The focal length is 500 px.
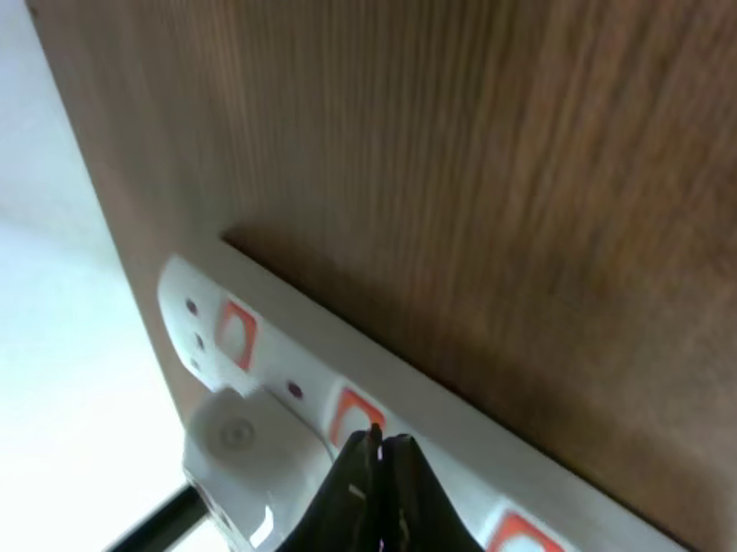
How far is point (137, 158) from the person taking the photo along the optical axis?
0.215 meters

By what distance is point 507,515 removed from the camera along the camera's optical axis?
0.118 meters

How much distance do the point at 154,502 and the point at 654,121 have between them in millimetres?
485

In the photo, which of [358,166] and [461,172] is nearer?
[461,172]

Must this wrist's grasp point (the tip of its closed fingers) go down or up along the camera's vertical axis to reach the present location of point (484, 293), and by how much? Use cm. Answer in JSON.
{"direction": "up", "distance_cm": 3.0}

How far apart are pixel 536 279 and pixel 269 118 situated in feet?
0.282

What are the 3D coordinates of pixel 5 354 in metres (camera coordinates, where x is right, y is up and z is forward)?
(-0.199, -0.043, 0.277)

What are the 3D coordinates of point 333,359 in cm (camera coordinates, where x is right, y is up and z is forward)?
(-1.0, -2.5, 14.8)

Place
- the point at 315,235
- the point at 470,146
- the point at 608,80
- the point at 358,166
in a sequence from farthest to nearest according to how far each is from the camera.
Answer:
the point at 315,235 > the point at 358,166 > the point at 470,146 > the point at 608,80

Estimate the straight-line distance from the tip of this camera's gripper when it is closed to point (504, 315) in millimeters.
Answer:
45

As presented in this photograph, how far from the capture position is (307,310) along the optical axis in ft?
0.530

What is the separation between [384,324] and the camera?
151 mm

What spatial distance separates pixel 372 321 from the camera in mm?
155

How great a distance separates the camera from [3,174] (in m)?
0.236

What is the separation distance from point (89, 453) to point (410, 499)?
0.369 metres

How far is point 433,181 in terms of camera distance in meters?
0.113

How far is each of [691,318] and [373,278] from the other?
81 millimetres

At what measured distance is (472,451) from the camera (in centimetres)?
12.6

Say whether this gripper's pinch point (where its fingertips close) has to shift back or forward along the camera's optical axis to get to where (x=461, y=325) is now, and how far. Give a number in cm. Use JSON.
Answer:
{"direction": "forward", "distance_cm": 3.4}

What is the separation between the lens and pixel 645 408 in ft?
0.340

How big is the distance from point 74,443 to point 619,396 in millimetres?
359

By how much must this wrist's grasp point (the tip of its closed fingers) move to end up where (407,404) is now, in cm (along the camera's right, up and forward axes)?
(0.8, -0.1, 4.2)

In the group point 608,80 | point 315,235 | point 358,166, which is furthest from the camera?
point 315,235

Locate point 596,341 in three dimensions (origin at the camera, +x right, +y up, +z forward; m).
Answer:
(0.048, -0.014, 0.104)

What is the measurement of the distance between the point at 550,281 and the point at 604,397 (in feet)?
0.100

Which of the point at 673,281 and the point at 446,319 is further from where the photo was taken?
the point at 446,319
